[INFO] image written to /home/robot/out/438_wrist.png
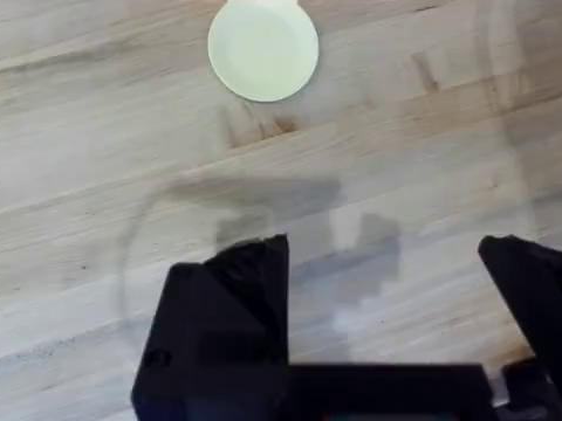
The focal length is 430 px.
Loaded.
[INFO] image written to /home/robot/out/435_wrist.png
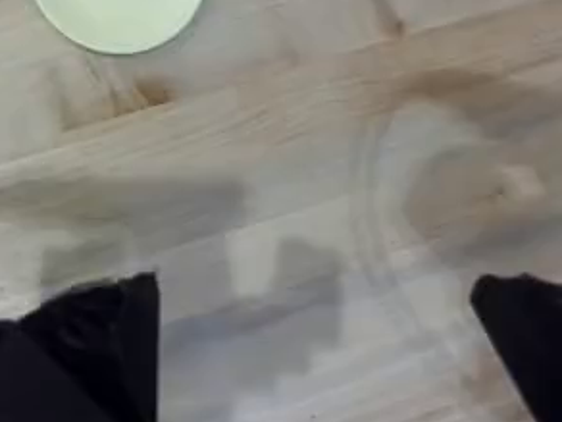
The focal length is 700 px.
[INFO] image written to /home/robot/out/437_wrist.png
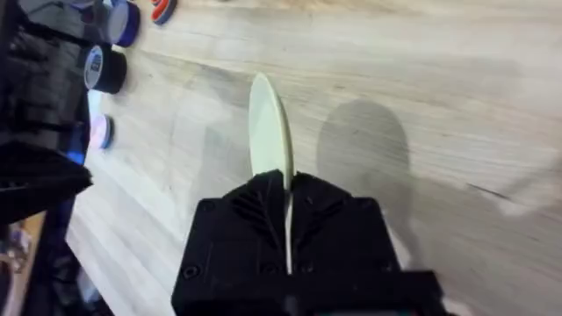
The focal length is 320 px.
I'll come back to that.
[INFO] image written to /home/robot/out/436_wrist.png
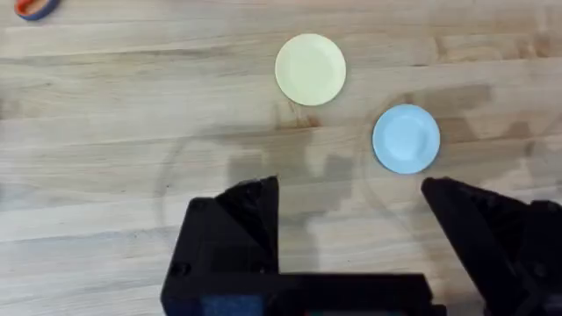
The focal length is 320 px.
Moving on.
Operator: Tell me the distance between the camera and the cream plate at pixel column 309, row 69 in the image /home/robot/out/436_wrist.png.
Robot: About 20.3 inches.
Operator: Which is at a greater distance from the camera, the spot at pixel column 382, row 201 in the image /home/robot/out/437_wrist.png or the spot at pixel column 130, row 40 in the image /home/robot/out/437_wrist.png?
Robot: My answer is the spot at pixel column 130, row 40 in the image /home/robot/out/437_wrist.png.
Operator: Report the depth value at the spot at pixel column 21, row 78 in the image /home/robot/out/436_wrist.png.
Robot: It's 18.9 inches away.
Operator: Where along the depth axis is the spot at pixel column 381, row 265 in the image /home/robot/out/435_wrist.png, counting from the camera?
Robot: Somewhere near 19.2 inches.
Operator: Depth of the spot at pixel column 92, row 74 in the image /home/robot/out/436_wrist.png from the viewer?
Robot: The depth is 19.3 inches.
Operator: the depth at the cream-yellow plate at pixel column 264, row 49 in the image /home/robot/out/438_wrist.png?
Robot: 17.6 inches from the camera.
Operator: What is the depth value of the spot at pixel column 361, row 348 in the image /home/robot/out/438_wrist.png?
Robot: Approximately 18.1 inches.
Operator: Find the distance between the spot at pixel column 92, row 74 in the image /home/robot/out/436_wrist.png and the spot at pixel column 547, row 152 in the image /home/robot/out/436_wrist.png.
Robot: About 30.2 inches.
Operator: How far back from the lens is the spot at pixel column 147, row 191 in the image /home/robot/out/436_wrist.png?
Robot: I'd estimate 19.7 inches.
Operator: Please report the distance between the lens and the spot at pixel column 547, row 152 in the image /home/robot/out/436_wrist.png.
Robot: It's 22.0 inches away.
